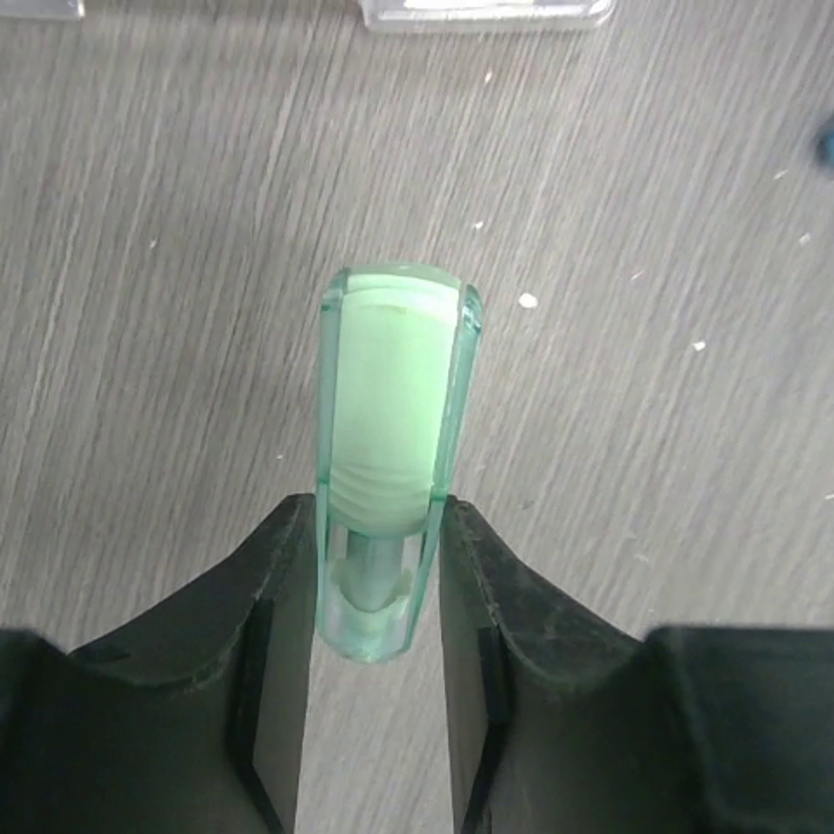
camera depth of the green pen	11.9 centimeters.
breadth of the green pen	2.4 centimeters.
